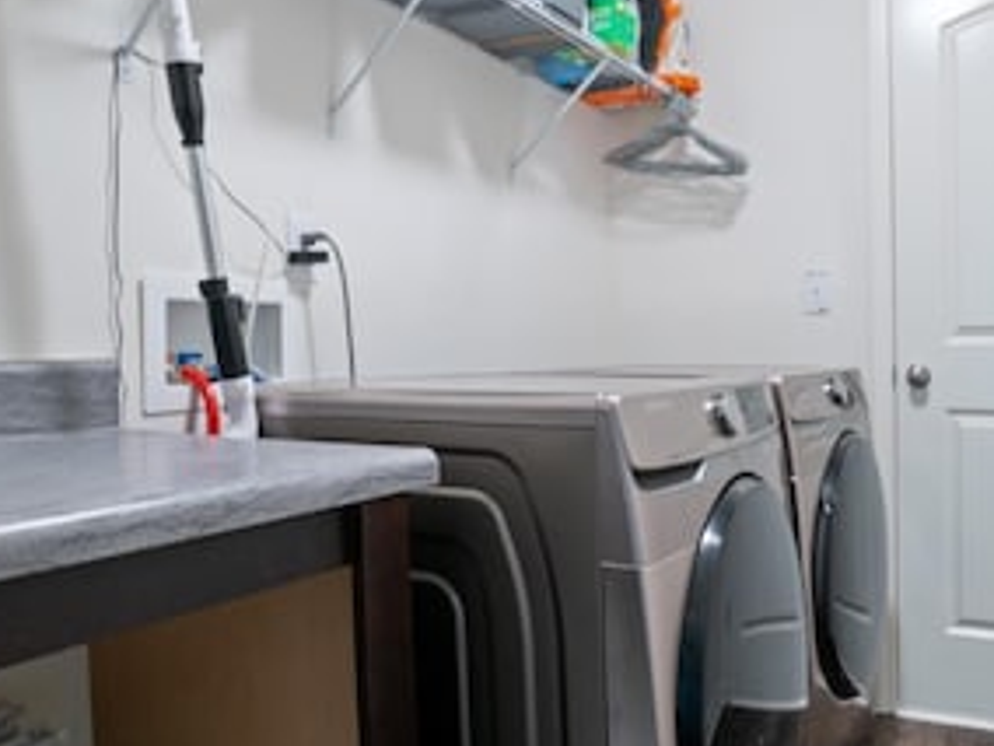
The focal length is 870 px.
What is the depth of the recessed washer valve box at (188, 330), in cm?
120.4
